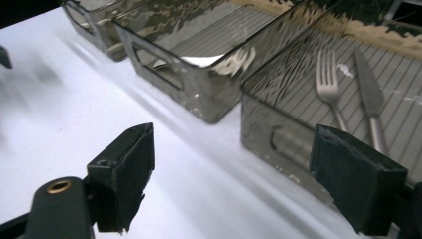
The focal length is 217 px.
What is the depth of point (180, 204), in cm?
18.3
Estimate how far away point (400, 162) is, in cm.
19.0
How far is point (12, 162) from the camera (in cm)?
22.5
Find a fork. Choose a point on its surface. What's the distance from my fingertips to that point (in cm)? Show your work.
Where the fingertips would meet: at (227, 135), depth ~ 11.2 cm
Fork: at (329, 80), depth ~ 25.4 cm
Forward = object depth - fingertip depth = 25.4 - 11.2 = 14.2 cm
Right of the fingertips ~ 13.2 cm
Down from the fingertips ~ -5.4 cm
Straight-line distance = sqrt(forward**2 + right**2 + down**2) = sqrt(14.2**2 + 13.2**2 + (-5.4)**2) = 20.1 cm
